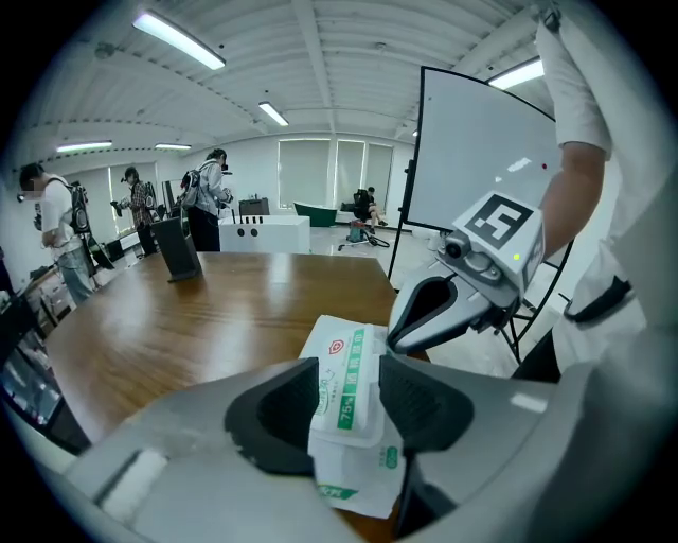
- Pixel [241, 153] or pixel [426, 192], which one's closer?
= pixel [426, 192]
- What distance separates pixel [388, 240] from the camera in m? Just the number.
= 3.65
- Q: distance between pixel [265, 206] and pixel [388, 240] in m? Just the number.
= 3.49
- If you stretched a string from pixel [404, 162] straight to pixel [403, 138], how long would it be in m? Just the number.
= 0.64
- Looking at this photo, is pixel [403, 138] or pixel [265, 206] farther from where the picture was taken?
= pixel [265, 206]
